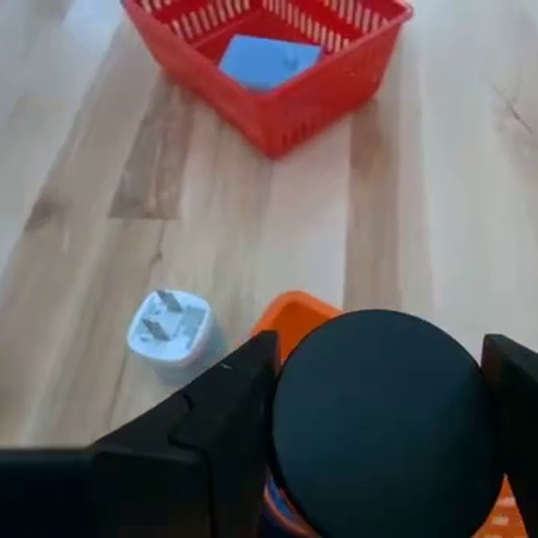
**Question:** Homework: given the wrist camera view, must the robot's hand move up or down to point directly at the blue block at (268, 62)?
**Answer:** up

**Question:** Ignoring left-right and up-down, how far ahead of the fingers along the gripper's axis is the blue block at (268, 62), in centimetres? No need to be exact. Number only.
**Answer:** 21

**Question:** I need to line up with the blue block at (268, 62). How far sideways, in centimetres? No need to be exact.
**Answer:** left: 5

